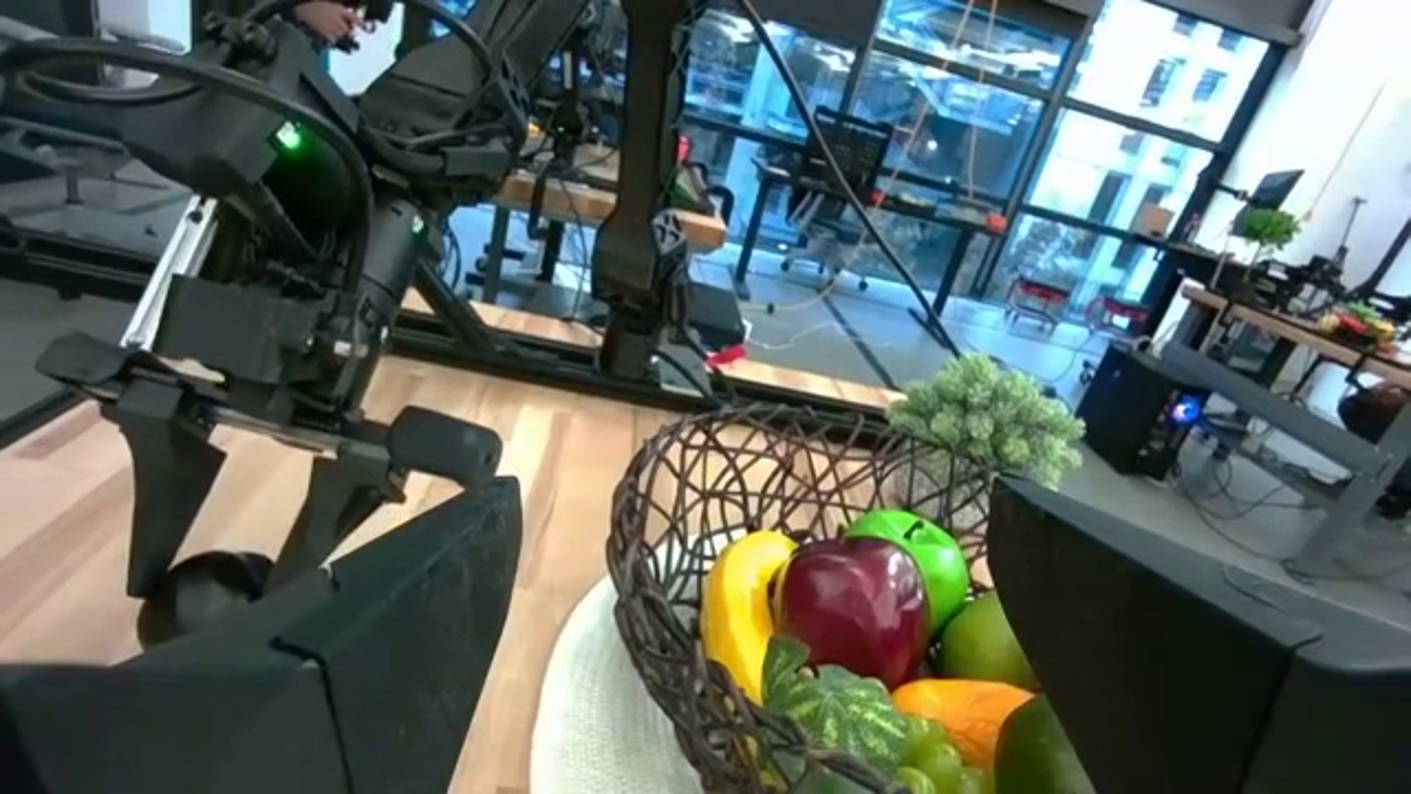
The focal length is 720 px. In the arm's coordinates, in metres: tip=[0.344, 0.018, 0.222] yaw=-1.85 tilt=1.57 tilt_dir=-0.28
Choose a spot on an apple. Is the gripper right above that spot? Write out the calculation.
Apple: at (849, 592)
Where the gripper would land: below the picture
Offset right in the picture ≈ 0.096 m
Offset up in the picture ≈ 0.191 m
Picture right, in the arm's axes = (cos(yaw), sin(yaw)) = (cos(-1.85), sin(-1.85)) = (-0.276, -0.961)
Picture up, in the arm's axes = (-sin(yaw), cos(yaw)) = (0.961, -0.276)
Move = offset right × picture right + offset up × picture up = 0.096 × (-0.276, -0.961) + 0.191 × (0.961, -0.276) = (0.157, -0.145) m
Goal = tip + move = (0.344, 0.018) + (0.157, -0.145) = (0.501, -0.127) m
Distance to move = √(0.157² + (-0.145)²) = 0.214 m
Lined up (within 0.02 m)? 0.214 ≥ 0.02, so no
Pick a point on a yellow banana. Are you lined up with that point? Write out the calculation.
Yellow banana: at (737, 620)
Where the gripper would land: below the picture
Offset right in the picture ≈ 0.053 m
Offset up in the picture ≈ 0.204 m
Picture right, in the arm's axes = (cos(yaw), sin(yaw)) = (cos(-1.85), sin(-1.85)) = (-0.276, -0.961)
Picture up, in the arm's axes = (-sin(yaw), cos(yaw)) = (0.961, -0.276)
Move = offset right × picture right + offset up × picture up = 0.053 × (-0.276, -0.961) + 0.204 × (0.961, -0.276) = (0.181, -0.107) m
Goal = tip + move = (0.344, 0.018) + (0.181, -0.107) = (0.525, -0.089) m
Distance to move = √(0.181² + (-0.107)²) = 0.210 m
Lined up (within 0.02 m)? 0.210 ≥ 0.02, so no
